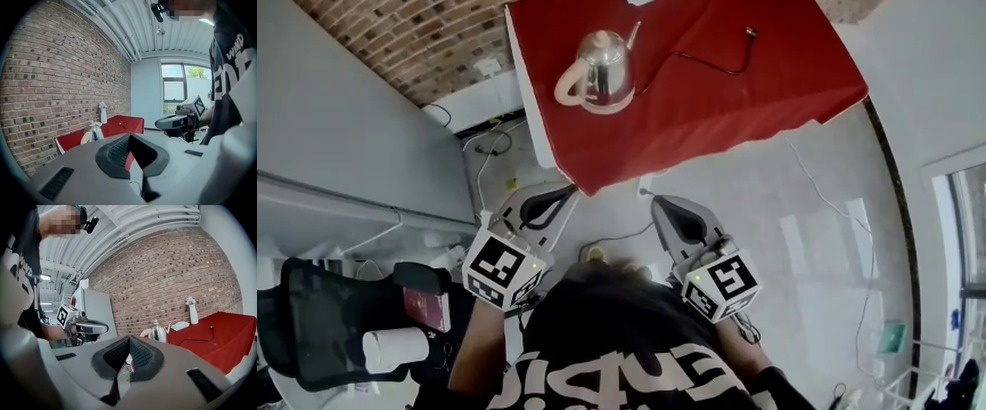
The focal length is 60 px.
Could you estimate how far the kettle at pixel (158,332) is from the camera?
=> 0.371 m.
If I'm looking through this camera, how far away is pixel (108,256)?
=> 1.265 m.
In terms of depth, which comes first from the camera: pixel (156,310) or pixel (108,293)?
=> Pixel (156,310).
